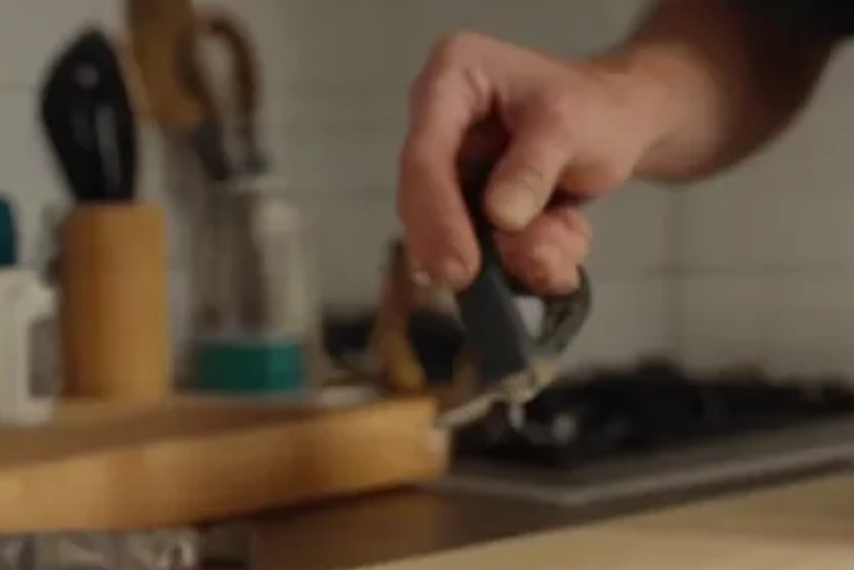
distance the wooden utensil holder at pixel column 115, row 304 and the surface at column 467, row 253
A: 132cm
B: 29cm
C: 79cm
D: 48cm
C
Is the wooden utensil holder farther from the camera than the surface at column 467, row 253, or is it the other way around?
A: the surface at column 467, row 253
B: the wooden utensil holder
B
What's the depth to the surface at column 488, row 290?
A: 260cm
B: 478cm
A
